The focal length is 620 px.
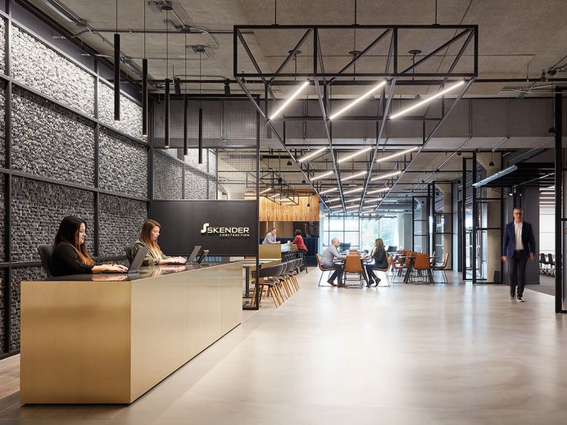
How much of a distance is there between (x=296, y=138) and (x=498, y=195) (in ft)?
24.0

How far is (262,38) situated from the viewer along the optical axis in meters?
7.28

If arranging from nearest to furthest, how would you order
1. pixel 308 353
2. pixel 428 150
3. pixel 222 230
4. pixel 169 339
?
pixel 169 339 < pixel 308 353 < pixel 222 230 < pixel 428 150

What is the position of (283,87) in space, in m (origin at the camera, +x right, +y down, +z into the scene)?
(-0.01, -2.16, 10.63)

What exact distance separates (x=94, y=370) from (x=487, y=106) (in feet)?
32.4

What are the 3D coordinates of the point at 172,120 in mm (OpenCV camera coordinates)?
(-2020, -1670, 11265)

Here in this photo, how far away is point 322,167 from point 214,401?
51.5ft

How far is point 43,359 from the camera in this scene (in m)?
4.34

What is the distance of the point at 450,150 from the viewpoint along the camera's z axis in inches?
624

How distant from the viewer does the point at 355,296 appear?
13.3 metres

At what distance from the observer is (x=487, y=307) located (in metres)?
10.8

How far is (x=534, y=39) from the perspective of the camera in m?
7.23

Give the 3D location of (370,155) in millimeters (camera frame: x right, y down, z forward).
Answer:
(1991, -1290, 14087)

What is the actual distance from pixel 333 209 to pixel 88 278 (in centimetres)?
2933

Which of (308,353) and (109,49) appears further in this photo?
(109,49)

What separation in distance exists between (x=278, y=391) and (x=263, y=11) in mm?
3756

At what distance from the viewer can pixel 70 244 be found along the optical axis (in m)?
5.35

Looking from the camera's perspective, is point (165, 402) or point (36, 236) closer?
point (165, 402)

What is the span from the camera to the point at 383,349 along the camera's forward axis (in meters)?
6.66

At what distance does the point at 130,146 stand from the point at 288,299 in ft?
14.8

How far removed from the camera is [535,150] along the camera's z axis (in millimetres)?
14675

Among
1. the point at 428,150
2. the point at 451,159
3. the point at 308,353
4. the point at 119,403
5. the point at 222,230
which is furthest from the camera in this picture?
the point at 451,159
